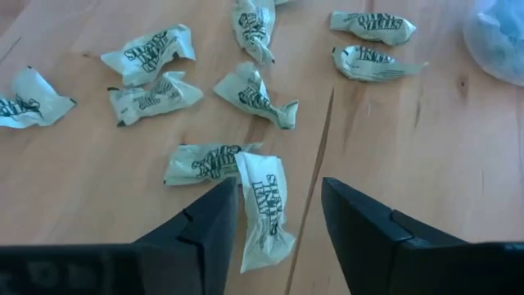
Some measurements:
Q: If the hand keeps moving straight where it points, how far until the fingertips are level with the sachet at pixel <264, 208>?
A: 14mm
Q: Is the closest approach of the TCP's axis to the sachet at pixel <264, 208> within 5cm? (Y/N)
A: Y
